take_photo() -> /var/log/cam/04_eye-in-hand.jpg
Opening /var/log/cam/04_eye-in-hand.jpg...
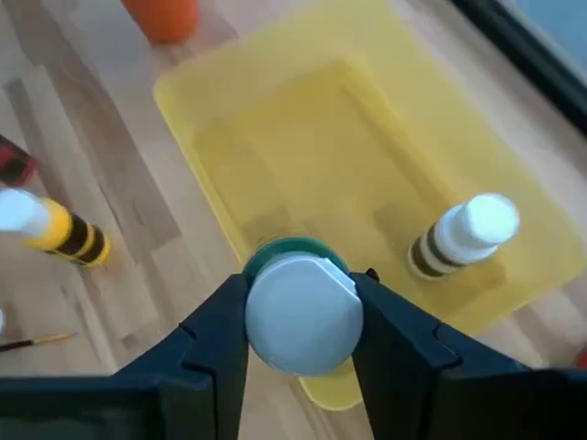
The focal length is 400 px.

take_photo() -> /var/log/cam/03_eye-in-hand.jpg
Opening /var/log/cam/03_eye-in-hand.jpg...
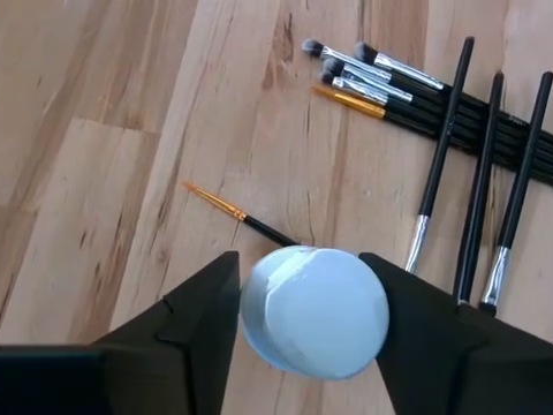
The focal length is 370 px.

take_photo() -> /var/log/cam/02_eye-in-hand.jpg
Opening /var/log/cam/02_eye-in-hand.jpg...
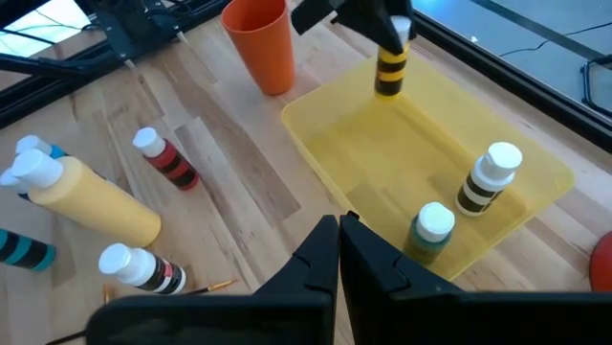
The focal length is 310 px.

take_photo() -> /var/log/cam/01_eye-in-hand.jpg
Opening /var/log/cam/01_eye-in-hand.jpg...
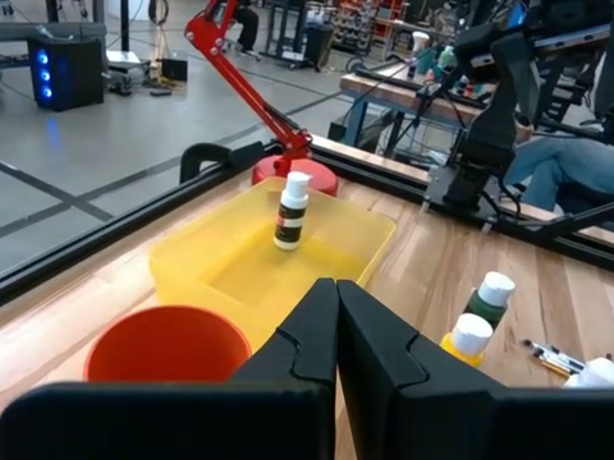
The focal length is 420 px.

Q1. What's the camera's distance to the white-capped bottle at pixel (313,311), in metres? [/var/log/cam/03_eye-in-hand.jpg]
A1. 0.080

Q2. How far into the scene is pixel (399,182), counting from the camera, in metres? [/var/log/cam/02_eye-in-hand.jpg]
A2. 0.374

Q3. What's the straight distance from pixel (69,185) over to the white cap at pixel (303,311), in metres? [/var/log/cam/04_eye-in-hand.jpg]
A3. 0.316

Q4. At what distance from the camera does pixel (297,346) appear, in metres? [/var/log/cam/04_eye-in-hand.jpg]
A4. 0.089

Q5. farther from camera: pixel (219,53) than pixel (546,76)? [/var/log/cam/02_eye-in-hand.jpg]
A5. No.

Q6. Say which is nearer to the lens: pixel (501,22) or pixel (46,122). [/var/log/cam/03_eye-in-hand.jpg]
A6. pixel (46,122)

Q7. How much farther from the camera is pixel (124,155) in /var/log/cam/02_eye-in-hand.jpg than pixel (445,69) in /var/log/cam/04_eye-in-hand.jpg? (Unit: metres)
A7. 0.104

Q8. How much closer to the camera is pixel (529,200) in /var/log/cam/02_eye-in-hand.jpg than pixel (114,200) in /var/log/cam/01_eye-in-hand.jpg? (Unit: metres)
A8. 1.796

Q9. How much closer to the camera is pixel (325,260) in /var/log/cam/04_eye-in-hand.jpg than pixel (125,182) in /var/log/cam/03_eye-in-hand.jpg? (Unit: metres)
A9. 0.080

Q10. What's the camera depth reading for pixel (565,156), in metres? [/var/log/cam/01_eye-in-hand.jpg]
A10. 2.112

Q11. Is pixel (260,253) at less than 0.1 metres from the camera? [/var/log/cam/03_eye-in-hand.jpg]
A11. No.

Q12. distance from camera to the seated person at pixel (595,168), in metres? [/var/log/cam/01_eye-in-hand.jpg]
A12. 2.004

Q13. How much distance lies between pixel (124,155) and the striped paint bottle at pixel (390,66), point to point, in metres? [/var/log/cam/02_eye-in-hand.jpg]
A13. 0.399

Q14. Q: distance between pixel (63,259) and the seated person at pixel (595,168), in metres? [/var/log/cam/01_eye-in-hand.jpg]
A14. 2.294

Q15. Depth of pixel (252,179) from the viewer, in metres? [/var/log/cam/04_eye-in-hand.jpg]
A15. 0.330

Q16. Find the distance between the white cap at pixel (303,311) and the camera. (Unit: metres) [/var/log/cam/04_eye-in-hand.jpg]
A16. 0.089

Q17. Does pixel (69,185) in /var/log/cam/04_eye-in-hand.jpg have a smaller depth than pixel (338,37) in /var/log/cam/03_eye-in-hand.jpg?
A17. No.

